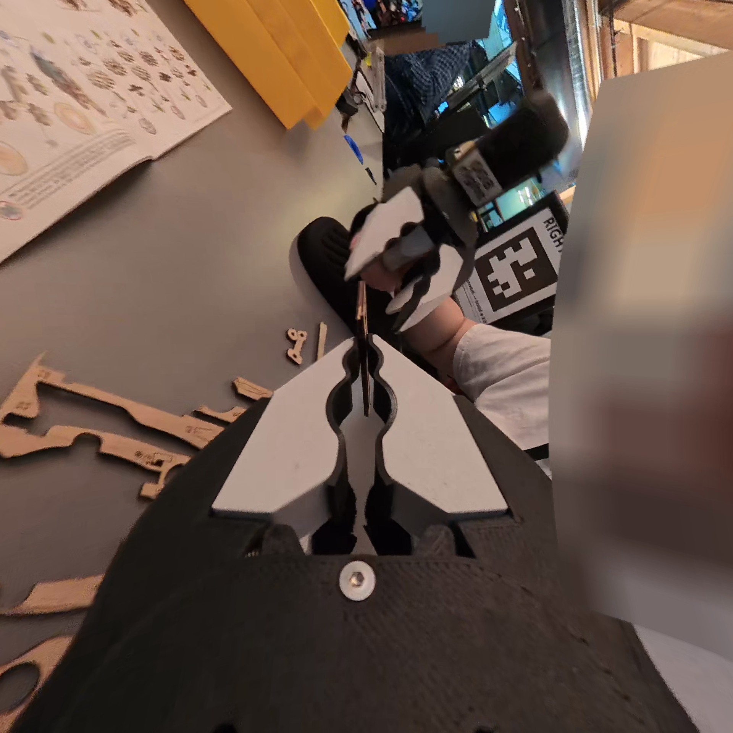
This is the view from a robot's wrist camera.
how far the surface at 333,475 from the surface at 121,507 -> 11.4 cm
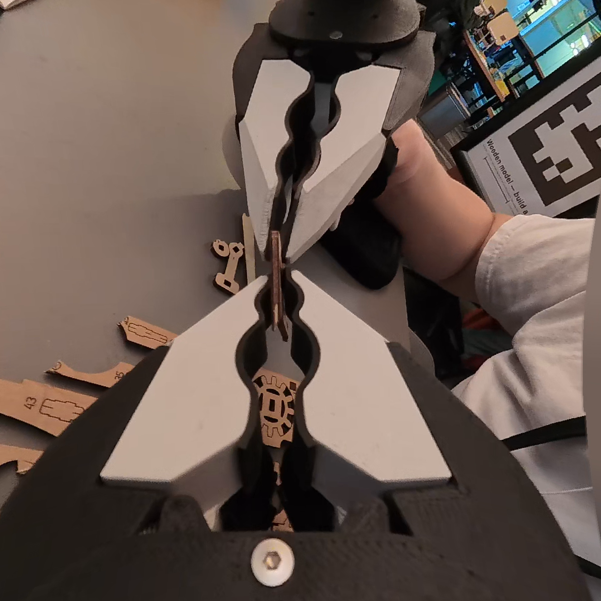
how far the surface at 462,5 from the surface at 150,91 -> 466.9 cm
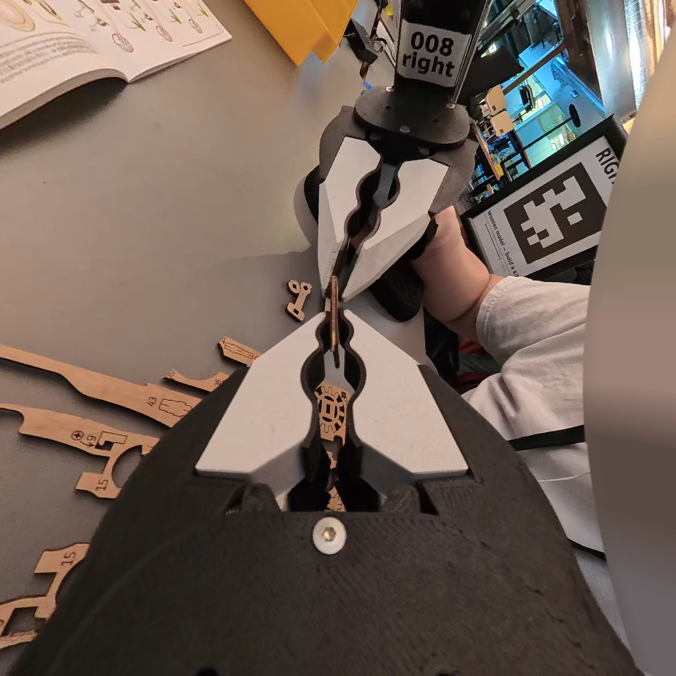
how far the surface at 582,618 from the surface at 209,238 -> 19.7 cm
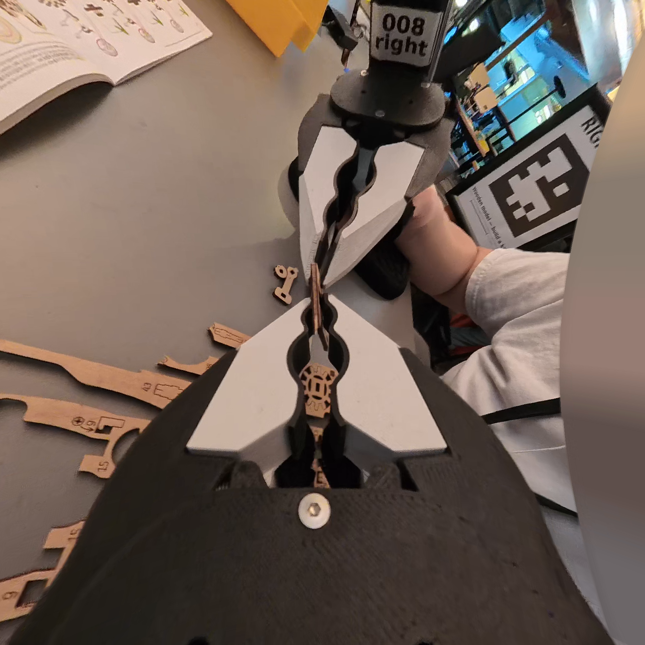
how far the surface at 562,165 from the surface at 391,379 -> 74.5 cm
